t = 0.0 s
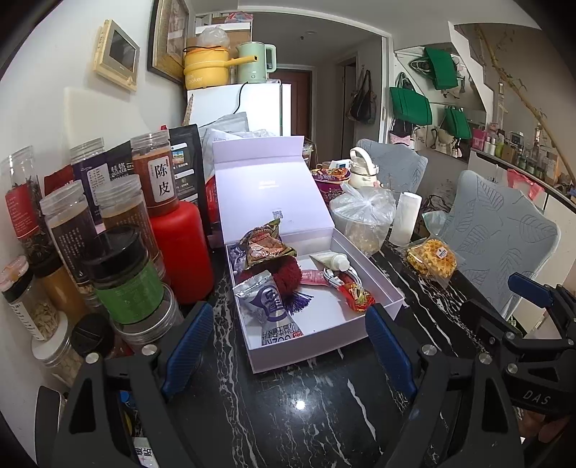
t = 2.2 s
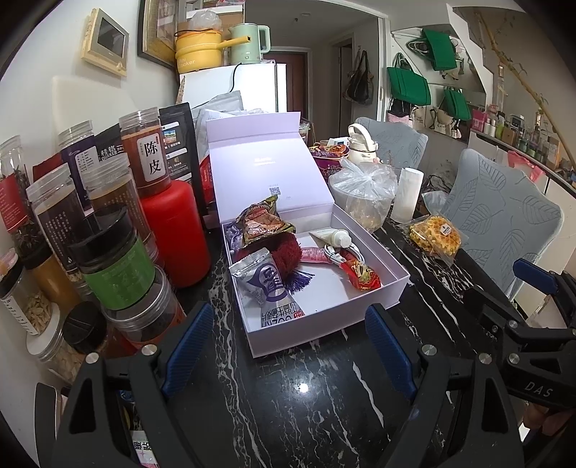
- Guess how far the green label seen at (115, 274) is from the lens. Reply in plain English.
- Seen from the camera, the green label seen at (115, 274) lies at a depth of 140 millimeters.
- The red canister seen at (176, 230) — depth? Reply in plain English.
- From where the picture was taken, the red canister seen at (176, 230) is about 274 millimeters away.
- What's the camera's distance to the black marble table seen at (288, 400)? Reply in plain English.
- The distance from the camera to the black marble table seen at (288, 400) is 196 millimeters.
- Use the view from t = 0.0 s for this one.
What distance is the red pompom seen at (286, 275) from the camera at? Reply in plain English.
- The depth of the red pompom seen at (286, 275) is 331 millimeters.
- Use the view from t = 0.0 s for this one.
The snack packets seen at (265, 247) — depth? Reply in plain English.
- From the lens, the snack packets seen at (265, 247) are about 359 millimeters away.
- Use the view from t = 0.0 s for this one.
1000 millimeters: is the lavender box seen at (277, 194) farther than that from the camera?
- No.
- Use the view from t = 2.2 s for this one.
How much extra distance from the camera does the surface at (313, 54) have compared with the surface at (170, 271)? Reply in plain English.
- Compared with the surface at (170, 271), the surface at (313, 54) is farther from the lens by 2367 millimeters.
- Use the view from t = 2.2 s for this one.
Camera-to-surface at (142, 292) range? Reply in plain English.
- Looking through the camera, the surface at (142, 292) is about 168 millimeters away.
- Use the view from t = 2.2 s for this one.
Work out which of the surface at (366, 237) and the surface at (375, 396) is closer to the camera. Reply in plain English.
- From the camera's viewpoint, the closer of the surface at (366, 237) and the surface at (375, 396) is the surface at (375, 396).
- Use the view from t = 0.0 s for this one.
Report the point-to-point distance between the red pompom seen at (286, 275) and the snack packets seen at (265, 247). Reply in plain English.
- The real-world distance between the red pompom seen at (286, 275) and the snack packets seen at (265, 247) is approximately 62 millimeters.
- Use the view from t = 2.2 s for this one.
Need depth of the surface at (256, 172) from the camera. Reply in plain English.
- The distance between the lens and the surface at (256, 172) is 425 millimeters.
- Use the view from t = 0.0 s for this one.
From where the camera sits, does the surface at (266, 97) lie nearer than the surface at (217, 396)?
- No.
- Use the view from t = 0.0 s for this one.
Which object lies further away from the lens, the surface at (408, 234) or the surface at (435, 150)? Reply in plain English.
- Looking at the surface at (408, 234) and the surface at (435, 150), the one further back is the surface at (435, 150).
